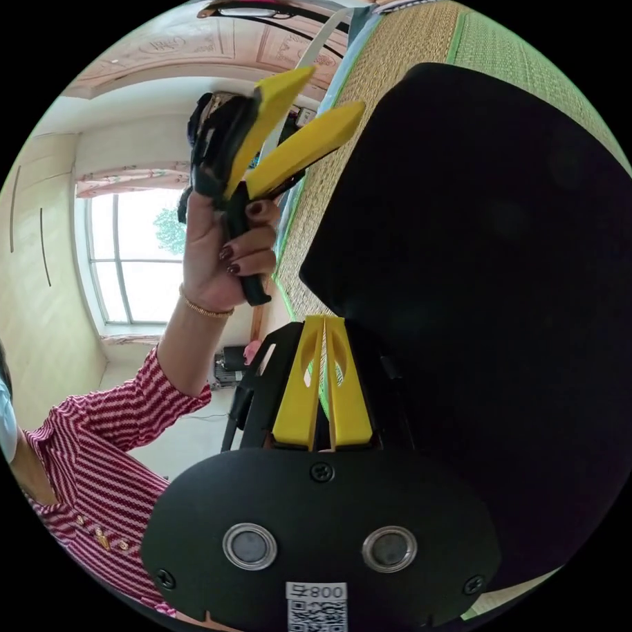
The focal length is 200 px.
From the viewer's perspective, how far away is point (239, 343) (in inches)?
191.46

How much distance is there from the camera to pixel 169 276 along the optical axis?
3511 millimetres

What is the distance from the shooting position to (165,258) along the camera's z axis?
127.37 inches

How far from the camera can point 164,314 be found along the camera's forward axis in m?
3.981

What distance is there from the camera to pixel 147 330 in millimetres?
3691

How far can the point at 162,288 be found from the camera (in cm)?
361.4

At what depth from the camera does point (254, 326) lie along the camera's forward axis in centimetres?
470.9

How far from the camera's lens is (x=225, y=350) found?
177.91 inches

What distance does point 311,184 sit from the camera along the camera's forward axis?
1.628 ft

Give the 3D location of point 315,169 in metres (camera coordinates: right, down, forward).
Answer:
(-0.005, -0.421, 0.477)
